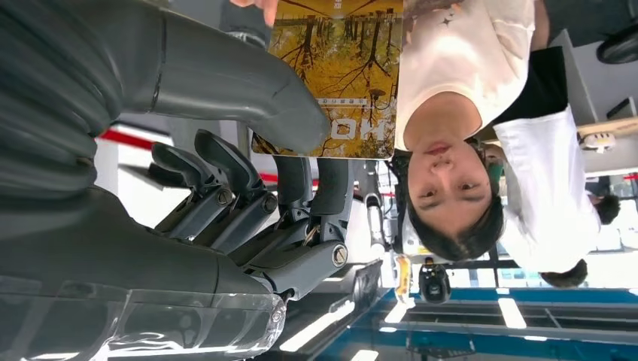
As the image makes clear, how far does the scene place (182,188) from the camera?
112.6 cm
